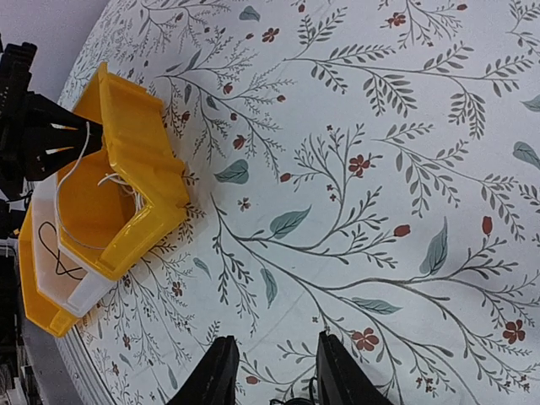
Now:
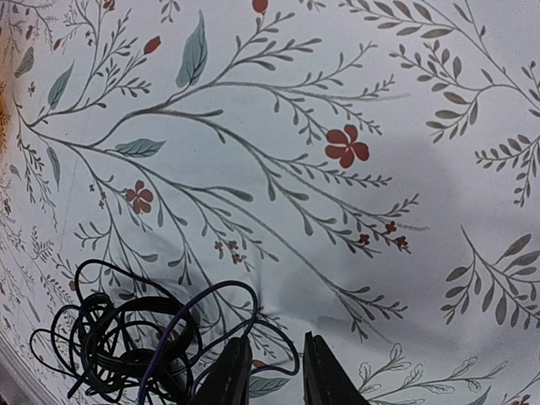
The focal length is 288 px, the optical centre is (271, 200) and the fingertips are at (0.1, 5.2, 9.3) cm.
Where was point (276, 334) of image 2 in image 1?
out of view
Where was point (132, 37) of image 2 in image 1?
[382, 215]
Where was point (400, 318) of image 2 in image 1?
out of view
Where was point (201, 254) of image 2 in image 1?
[403, 383]
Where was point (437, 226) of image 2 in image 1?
out of view
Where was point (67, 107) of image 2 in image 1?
[298, 245]
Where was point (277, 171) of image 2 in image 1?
[473, 342]
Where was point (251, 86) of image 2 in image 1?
[472, 287]
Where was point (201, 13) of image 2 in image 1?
[445, 220]
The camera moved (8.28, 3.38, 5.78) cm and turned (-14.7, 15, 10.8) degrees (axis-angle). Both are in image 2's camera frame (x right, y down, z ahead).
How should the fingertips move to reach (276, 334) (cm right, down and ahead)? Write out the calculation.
Same point in image 1: out of view, so can't triangulate
Depth by eye ~ 11.3 cm
Right of the camera ~ 0.2 cm
Down from the camera ~ 5.7 cm
Offset = (right, down, depth) - fingertips = (0.2, 5.7, 11.3) - (0.1, 5.2, 9.3) = (0.1, 0.5, 2.0) cm
Would closing now pinch that exact spot? no
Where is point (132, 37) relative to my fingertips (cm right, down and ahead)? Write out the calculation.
Same point in image 1: (382, 215)
Lens distortion: too large to triangulate
Depth by eye ~ 10.8 cm
Right of the camera ~ -6.5 cm
Down from the camera ~ -7.6 cm
Offset = (right, down, depth) - fingertips = (-6.5, -7.6, 10.8) - (0.1, 5.2, 9.3) = (-6.6, -12.8, 1.5) cm
Would closing now pinch that exact spot? no
